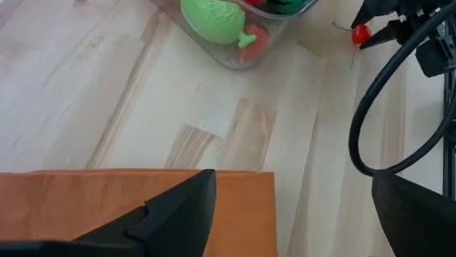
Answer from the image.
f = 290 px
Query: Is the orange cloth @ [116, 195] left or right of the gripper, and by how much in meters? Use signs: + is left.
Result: 0.132
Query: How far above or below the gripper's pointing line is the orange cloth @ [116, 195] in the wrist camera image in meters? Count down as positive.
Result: 0.069
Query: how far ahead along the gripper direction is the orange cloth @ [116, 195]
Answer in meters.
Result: 0.098
